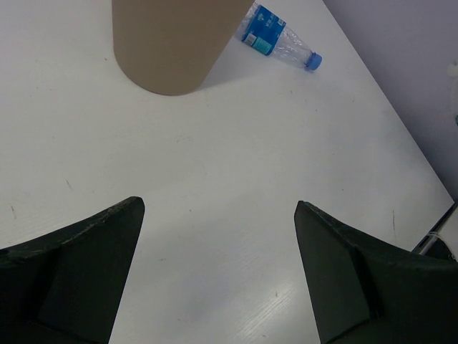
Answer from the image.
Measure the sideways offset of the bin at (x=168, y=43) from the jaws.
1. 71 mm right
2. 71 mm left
2.

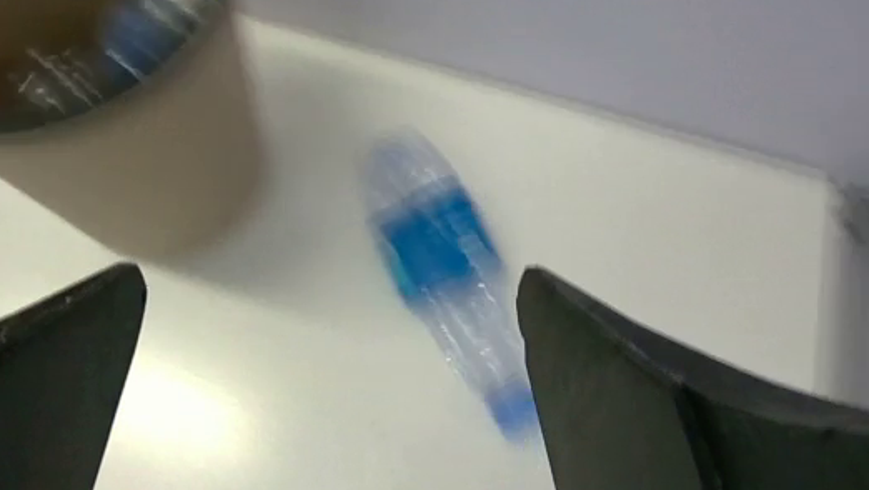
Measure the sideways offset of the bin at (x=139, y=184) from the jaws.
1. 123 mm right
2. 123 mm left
2.

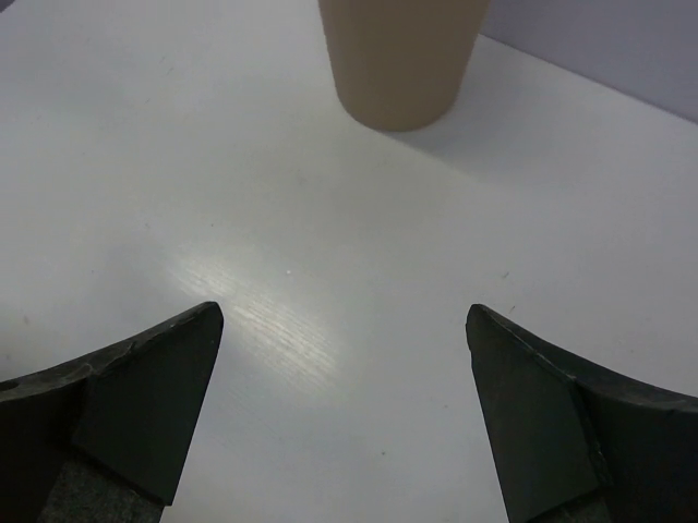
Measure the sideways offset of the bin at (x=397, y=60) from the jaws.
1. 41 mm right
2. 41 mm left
1.

